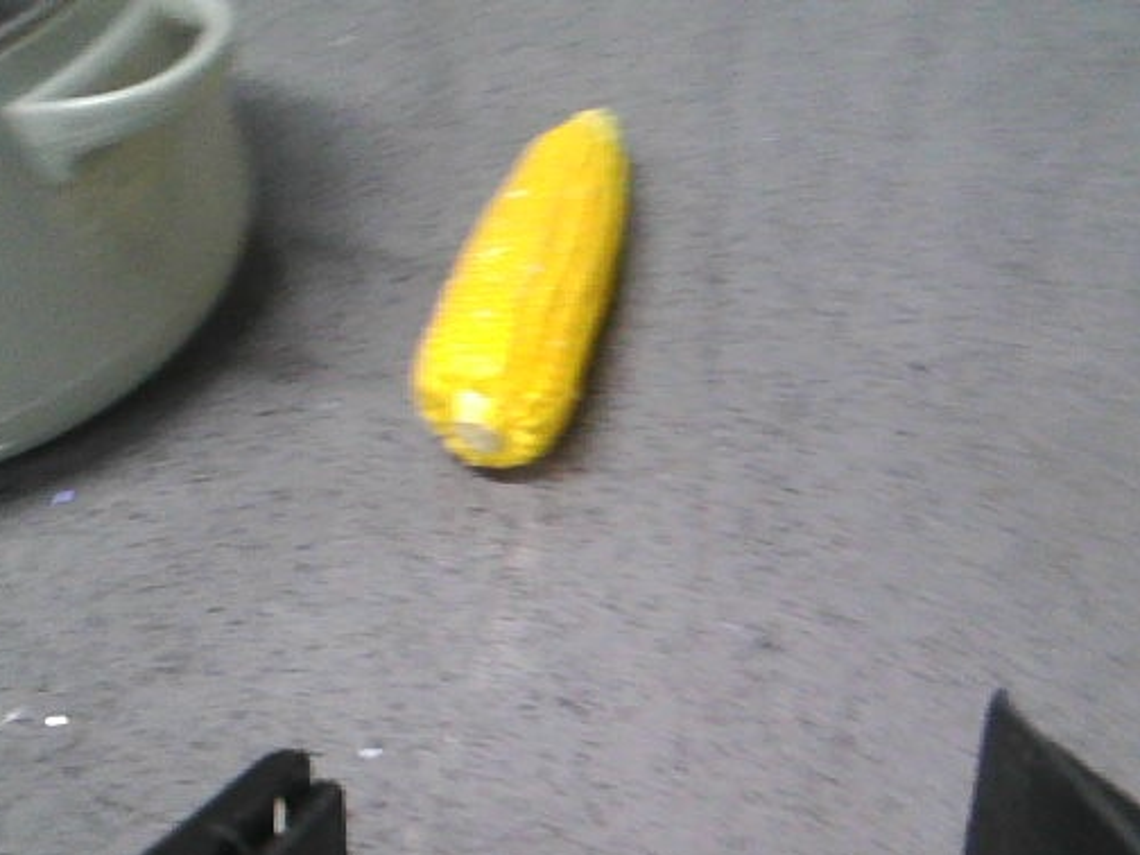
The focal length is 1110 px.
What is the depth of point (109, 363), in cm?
34.7
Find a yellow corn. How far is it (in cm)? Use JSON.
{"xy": [523, 304], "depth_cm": 35.7}
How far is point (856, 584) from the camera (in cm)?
35.0
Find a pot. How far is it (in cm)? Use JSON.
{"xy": [80, 163], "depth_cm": 30.6}
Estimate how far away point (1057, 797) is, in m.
0.10
